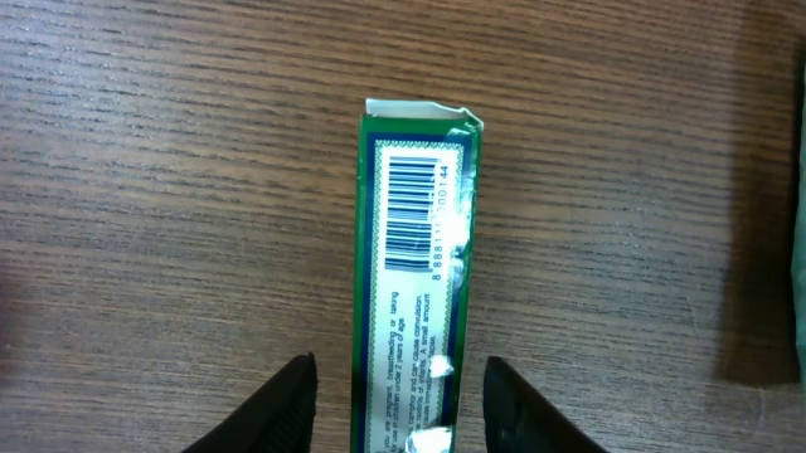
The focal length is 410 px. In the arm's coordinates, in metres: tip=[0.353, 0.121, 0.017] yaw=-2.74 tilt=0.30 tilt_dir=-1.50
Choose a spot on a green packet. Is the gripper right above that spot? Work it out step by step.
Green packet: pixel (421, 136)
Spot straight below the gripper: (398, 375)
Error right in the image ≈ 0.004 m
Error up in the image ≈ 0.054 m
Image right, in the arm's axes = (cos(yaw), sin(yaw)) = (cos(-2.74), sin(-2.74)) = (-0.920, -0.391)
Image up, in the arm's axes = (-sin(yaw), cos(yaw)) = (0.391, -0.920)
Move = error right × image right + error up × image up = 0.004 × (-0.920, -0.391) + 0.054 × (0.391, -0.920) = (0.017, -0.051) m
Goal = tip + move = (0.353, 0.121) + (0.017, -0.051) = (0.370, 0.070) m
Length of the move = √(0.017² + (-0.051)²) = 0.054 m
Lined up (within 0.02 m)? 0.054 ≥ 0.02, so no
